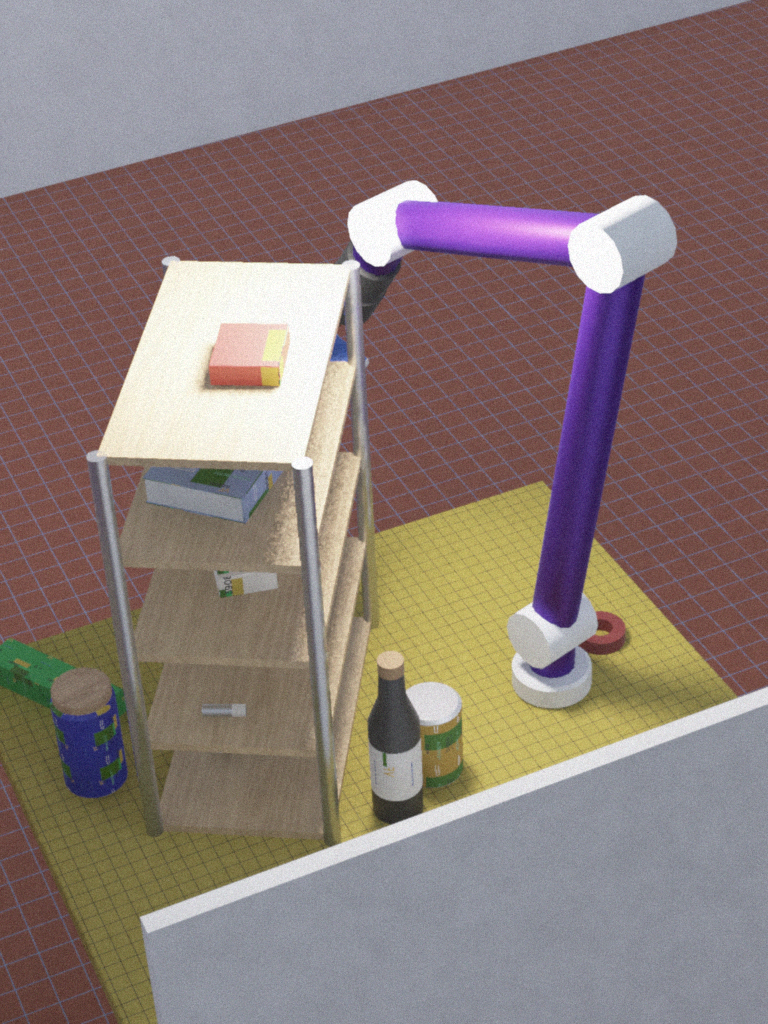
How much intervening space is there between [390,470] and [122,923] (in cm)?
193.2

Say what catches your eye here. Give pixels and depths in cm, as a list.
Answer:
- bottle (394, 745): 230.2 cm

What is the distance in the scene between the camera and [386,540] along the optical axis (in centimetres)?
280.8

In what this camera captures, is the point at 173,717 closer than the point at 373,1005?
No

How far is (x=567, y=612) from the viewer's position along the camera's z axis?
2.449 m

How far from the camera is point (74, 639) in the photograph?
266.9 centimetres

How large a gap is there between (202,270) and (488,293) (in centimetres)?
234.0

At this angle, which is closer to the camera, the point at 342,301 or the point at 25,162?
the point at 342,301

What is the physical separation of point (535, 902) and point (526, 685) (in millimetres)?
582

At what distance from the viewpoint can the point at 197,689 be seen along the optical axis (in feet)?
7.770

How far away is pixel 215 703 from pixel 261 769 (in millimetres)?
141

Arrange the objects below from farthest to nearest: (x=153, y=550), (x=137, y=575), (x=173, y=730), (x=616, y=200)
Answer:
1. (x=616, y=200)
2. (x=137, y=575)
3. (x=173, y=730)
4. (x=153, y=550)

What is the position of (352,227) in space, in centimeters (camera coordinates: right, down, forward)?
(-3.7, -33.3, 238.7)

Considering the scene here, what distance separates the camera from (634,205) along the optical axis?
2.087m

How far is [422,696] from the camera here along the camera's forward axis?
239.2 cm

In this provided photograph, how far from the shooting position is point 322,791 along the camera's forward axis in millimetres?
2306

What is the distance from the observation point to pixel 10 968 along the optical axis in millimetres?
3122

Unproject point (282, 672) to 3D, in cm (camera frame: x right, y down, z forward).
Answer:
(-11.9, 18.8, 238.6)
